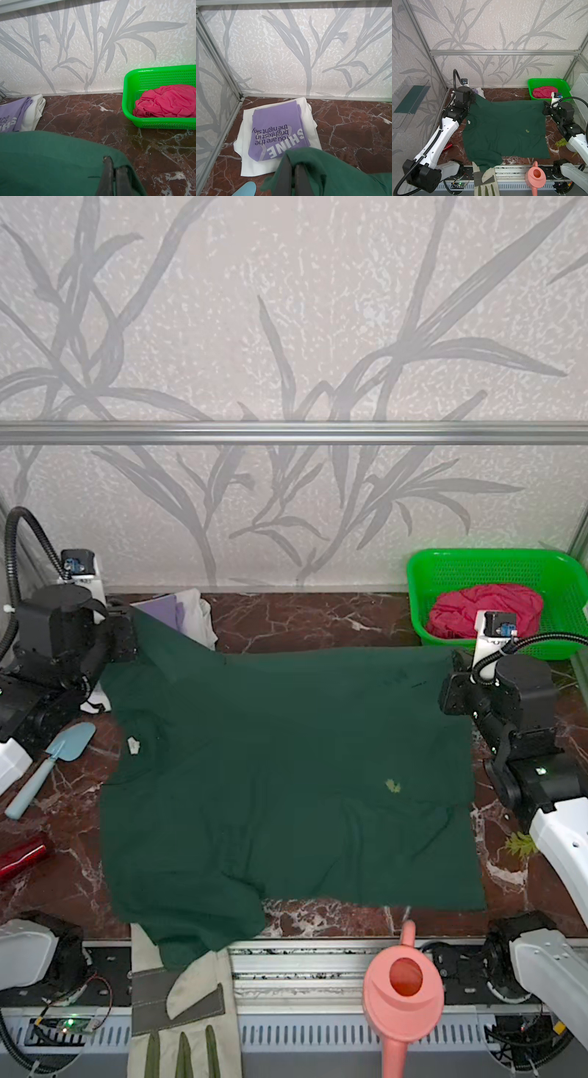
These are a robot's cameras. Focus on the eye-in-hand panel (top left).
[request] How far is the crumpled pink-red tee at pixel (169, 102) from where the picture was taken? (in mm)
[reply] 373
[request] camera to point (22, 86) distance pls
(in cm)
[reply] 75.1
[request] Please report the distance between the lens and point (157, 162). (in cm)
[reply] 30.6
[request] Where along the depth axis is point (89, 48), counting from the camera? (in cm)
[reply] 49.4
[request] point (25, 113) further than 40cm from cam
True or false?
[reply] true
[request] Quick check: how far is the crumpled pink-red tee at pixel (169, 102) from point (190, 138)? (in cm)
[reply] 12.9
